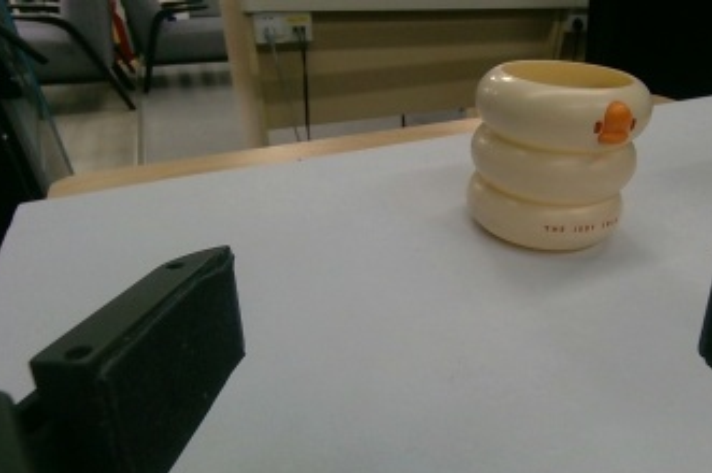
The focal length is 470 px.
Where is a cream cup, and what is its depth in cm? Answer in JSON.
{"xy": [568, 106], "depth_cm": 24.1}
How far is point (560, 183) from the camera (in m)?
0.263
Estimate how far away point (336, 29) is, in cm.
146.8
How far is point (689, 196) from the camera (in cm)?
37.0
